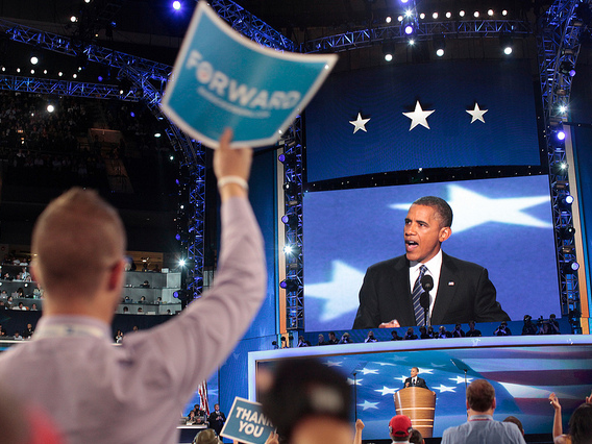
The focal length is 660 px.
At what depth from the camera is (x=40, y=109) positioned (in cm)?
2492

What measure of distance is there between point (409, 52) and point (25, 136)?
48.0 ft

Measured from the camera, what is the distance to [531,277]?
556 inches

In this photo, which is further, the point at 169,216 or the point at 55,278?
the point at 169,216

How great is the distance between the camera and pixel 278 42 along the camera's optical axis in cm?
1527

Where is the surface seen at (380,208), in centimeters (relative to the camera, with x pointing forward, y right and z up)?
(1551, 201, 31)

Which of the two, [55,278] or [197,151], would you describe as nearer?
[55,278]

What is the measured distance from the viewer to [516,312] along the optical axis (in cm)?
1414

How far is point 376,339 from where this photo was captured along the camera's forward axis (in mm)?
14924

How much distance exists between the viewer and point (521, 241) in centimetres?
1440

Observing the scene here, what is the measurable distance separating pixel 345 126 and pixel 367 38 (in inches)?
87.7

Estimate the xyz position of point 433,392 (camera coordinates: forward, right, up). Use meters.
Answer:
(12.79, 2.68, -3.33)

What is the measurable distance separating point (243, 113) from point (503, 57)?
16039 millimetres

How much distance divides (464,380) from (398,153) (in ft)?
19.1

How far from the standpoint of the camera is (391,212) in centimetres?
1543

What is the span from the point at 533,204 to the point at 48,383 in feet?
48.0

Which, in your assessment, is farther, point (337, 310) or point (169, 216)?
point (169, 216)

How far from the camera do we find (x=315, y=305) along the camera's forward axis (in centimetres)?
1548

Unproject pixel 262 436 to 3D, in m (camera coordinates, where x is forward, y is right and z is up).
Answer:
(4.18, -0.22, -1.37)

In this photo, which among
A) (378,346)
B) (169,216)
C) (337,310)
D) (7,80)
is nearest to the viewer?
(378,346)

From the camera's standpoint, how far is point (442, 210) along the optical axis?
49.6 feet

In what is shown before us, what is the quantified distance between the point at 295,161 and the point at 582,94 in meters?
7.17

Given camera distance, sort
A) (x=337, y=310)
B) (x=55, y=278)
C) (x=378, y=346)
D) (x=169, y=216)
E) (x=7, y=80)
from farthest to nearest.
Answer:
1. (x=169, y=216)
2. (x=7, y=80)
3. (x=337, y=310)
4. (x=378, y=346)
5. (x=55, y=278)
